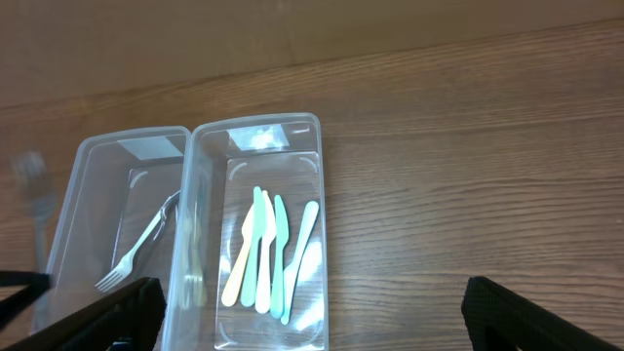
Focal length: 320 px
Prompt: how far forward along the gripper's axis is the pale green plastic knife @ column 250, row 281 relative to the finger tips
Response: 276mm

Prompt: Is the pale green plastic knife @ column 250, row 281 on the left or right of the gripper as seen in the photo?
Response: left

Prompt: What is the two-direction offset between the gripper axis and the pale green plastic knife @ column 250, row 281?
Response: left: 87mm, then down: 256mm

